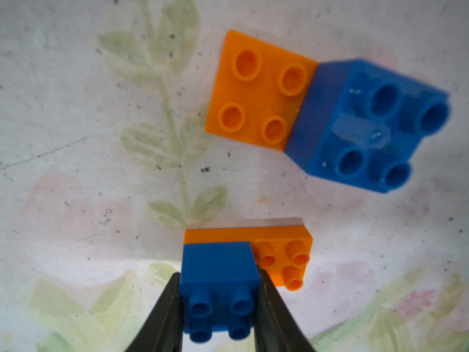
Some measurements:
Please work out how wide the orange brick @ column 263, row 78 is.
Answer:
0.031 m wide.
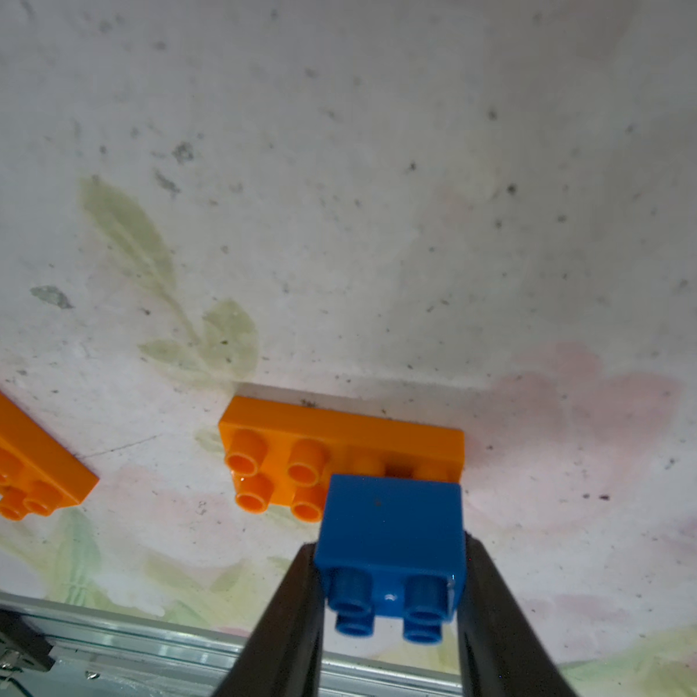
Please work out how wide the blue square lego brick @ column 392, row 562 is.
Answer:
0.031 m wide.
